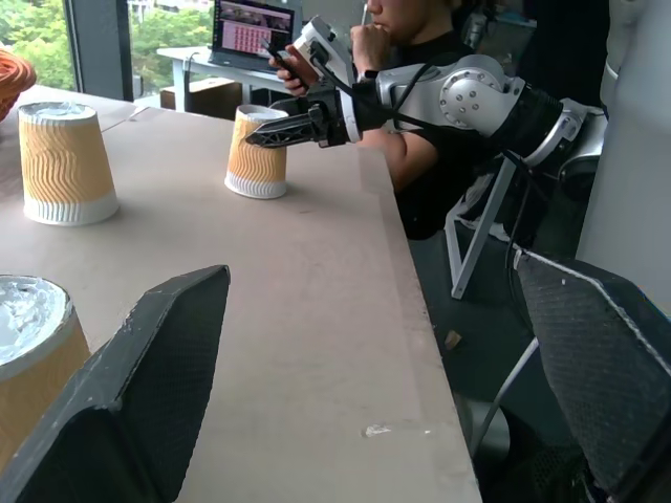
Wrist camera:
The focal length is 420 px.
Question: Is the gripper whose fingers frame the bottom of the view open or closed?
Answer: It's open

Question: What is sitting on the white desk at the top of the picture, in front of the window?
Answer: A laptop

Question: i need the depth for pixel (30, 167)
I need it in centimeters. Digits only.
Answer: 31.1

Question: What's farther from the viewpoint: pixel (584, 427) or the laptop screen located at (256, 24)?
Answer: laptop screen located at (256, 24)

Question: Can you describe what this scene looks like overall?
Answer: A table holds several upside-down tan paper cups, and a white and black robot arm reaches over it from the right. Behind the table, a person in dark clothing sits holding a device, with a laptop on a white desk nearby. Large windows at the back look out onto green trees.

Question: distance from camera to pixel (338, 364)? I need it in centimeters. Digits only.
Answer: 25.8

